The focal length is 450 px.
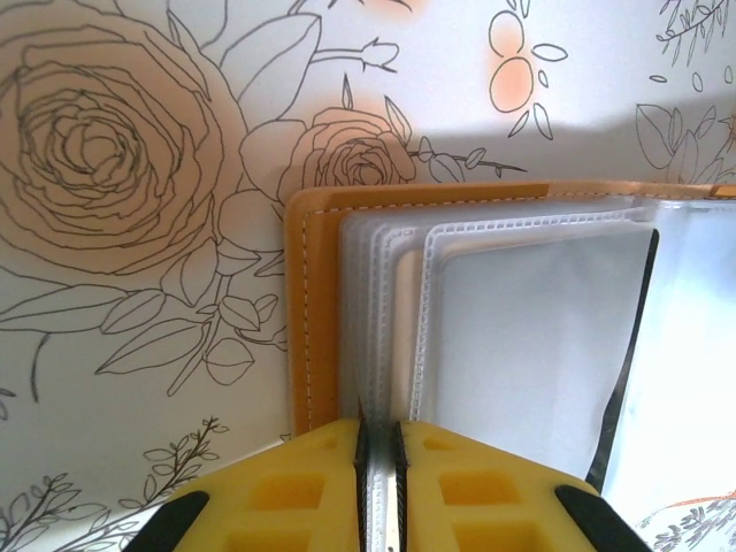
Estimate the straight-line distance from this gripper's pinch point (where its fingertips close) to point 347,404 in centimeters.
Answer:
1.1

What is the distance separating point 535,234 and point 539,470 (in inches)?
1.72

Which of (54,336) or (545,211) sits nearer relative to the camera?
(54,336)

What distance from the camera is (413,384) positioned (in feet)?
0.282

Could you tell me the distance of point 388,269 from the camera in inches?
3.07

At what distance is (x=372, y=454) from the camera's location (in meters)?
0.090

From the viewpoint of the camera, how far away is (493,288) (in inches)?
3.50

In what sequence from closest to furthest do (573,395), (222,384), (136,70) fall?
(136,70), (222,384), (573,395)

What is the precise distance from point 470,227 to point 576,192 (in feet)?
0.161

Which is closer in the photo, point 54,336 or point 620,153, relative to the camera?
point 54,336

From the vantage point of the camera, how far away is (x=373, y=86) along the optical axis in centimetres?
8.3

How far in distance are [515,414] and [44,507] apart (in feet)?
0.309

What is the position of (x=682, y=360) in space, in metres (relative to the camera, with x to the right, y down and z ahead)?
(0.088, 0.024, 0.126)

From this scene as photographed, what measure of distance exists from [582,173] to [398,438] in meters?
0.083

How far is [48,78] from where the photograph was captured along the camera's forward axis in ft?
0.199

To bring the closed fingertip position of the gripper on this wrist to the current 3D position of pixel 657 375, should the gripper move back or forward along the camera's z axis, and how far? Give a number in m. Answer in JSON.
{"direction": "forward", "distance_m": 0.031}

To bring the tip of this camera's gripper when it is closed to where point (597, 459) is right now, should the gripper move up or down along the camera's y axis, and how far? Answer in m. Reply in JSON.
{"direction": "down", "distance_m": 0.018}

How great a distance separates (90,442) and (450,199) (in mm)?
82

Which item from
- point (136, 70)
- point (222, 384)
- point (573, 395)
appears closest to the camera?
point (136, 70)

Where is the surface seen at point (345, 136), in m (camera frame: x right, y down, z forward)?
(-0.005, -0.026, 0.083)

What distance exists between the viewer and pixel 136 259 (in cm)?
7.2

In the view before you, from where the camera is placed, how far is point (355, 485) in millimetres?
67

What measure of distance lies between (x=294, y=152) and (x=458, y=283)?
0.038 metres

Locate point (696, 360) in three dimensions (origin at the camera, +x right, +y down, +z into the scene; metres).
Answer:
(0.094, 0.024, 0.128)

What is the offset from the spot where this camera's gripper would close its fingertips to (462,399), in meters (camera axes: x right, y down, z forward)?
(0.017, -0.008, 0.001)

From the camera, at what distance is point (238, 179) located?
76mm

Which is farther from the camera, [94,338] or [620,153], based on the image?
[620,153]
